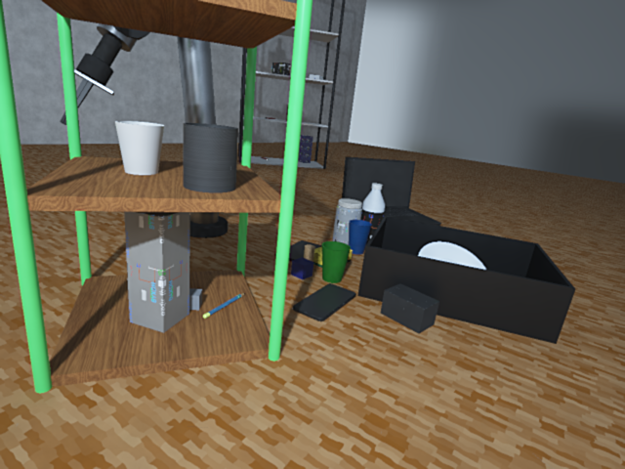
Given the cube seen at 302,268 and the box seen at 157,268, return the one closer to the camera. The box.
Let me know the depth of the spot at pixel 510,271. Roughly 100.9 cm.
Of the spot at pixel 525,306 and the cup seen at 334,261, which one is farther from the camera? The cup seen at 334,261.
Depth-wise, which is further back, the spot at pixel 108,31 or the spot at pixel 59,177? The spot at pixel 108,31.
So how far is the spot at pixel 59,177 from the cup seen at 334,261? Roughly 55.2 cm.
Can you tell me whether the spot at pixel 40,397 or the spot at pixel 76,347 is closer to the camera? The spot at pixel 40,397.
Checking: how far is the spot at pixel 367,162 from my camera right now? Roughly 158.7 cm.
